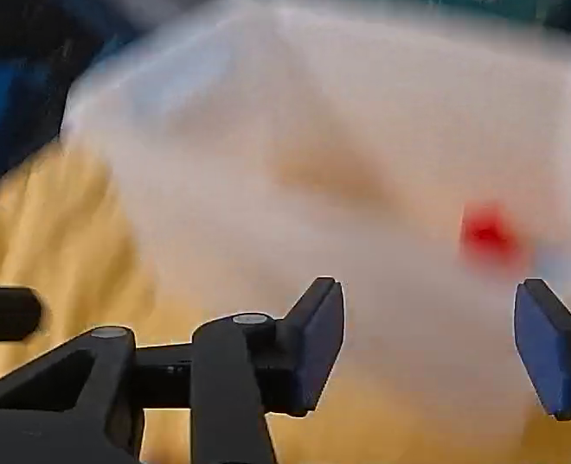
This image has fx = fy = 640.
Q1. Which sits in front relative to the camera, point 151,326 or point 244,231? Answer in a sentence.
A1. The nearer one is point 244,231.

Q2. Find the distance between point 438,191 and the camera. Tell me briefly.
A2. 16.2 inches from the camera.

Q3. Which sits closer to the camera, point 389,159 or point 508,336, in this frame? Answer in a sentence.
A3. That would be point 508,336.

Q4. Estimate the distance from the camera to point 356,63. Tell me briefly.
A4. Roughly 15.5 inches.

